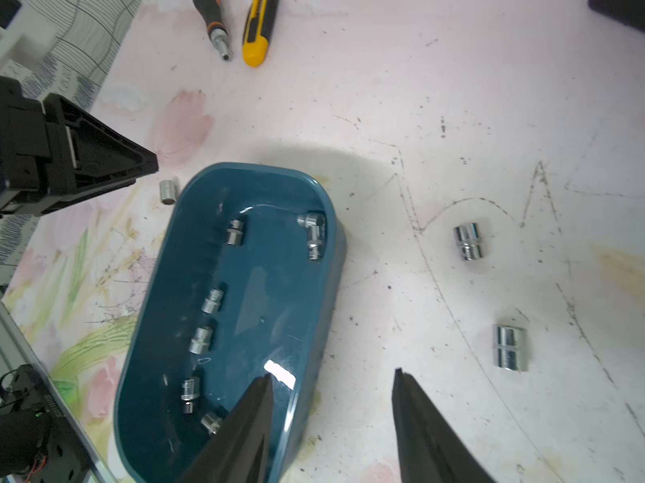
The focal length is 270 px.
Relative to the camera, the yellow utility knife at (257, 29) sits at a depth of 329 mm.
The straight-line distance between the yellow utility knife at (257, 29) and the screwdriver at (214, 25) is 75 mm.
From the lens, the screwdriver at (214, 25) is about 357 mm away.
From the viewpoint of this photo, pixel (467, 198) is 219 mm away.
For pixel (456, 33) versus pixel (60, 56), the deeper object is pixel (60, 56).
Measured from the camera, pixel (190, 229) is 272 mm away.
Seen from the camera, of pixel (252, 307) and pixel (526, 456) the further one is pixel (252, 307).
As the crow flies, pixel (526, 456) to pixel (60, 56) is 783 mm.
